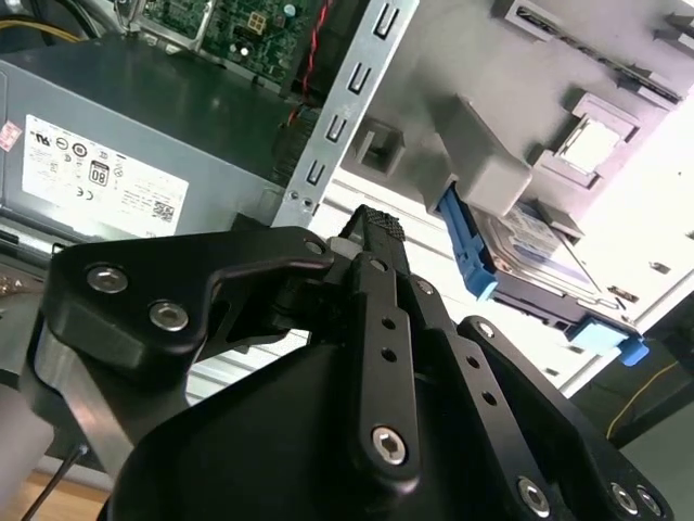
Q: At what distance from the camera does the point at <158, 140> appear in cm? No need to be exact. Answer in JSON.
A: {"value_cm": 20}
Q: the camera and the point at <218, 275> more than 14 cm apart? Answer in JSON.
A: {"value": false}
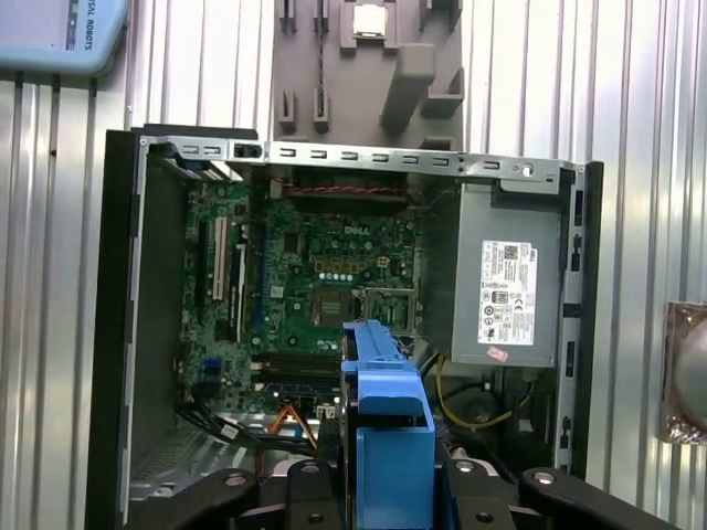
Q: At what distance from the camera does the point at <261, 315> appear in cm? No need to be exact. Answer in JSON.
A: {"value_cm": 46}
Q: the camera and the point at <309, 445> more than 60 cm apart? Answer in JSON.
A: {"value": false}
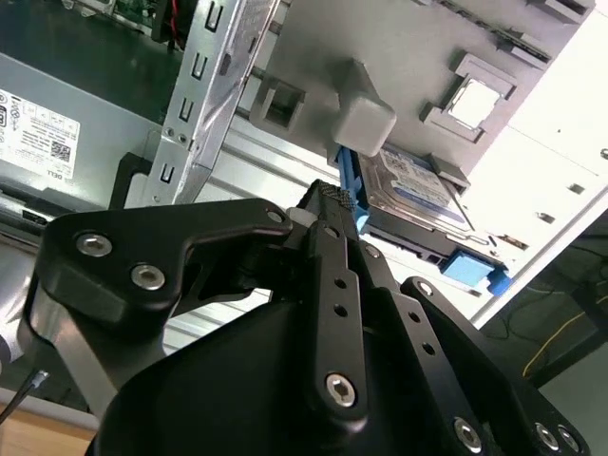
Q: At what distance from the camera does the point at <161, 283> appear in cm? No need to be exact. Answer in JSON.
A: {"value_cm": 7}
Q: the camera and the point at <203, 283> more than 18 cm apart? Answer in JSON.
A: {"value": false}
